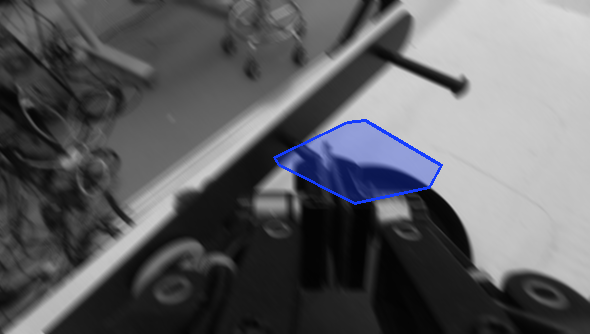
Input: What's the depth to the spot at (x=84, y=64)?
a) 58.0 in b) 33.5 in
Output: a
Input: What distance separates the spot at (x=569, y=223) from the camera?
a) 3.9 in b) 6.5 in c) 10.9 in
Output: c
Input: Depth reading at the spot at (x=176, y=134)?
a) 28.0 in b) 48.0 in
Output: b
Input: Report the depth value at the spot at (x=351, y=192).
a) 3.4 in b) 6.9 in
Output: a
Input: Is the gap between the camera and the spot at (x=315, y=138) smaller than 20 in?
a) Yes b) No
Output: a
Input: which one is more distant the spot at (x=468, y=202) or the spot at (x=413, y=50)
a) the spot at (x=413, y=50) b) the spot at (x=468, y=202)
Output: a
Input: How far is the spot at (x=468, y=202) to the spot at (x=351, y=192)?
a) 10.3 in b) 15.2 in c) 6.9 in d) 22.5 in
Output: a
